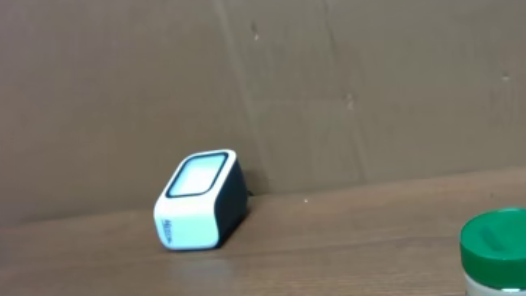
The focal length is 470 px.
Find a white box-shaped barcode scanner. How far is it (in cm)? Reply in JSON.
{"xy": [201, 205], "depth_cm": 56.7}
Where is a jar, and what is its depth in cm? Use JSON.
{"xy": [513, 259], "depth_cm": 28.8}
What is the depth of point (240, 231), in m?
0.611
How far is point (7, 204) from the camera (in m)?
0.897
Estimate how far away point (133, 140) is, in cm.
73.5
